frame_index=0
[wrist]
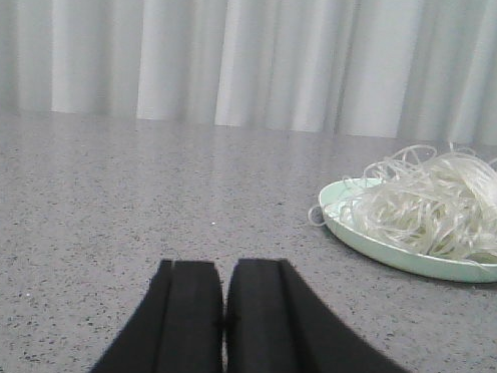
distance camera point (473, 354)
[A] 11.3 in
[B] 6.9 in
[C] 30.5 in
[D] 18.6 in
[A]
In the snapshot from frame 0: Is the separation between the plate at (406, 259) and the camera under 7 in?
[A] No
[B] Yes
[A]
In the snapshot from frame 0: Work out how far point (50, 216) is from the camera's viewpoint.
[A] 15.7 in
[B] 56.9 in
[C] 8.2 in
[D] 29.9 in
[A]
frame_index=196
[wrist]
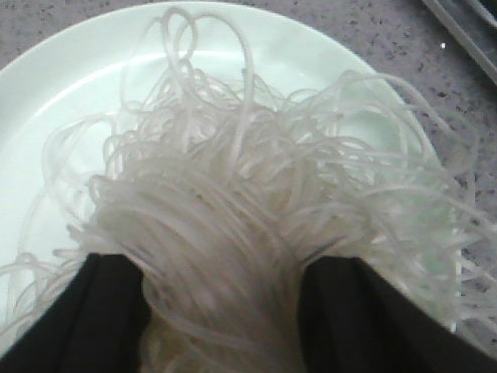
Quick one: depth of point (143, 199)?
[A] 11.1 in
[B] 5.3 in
[B]
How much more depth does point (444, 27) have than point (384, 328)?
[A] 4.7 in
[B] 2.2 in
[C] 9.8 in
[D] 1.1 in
[A]
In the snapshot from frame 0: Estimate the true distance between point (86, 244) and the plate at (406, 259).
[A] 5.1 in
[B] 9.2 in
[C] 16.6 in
[B]
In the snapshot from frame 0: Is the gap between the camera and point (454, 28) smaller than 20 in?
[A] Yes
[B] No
[B]
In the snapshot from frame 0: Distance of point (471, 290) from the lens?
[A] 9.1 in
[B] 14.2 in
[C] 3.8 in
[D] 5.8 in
[B]
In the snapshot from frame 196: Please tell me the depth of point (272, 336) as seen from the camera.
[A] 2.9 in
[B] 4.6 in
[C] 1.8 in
[B]
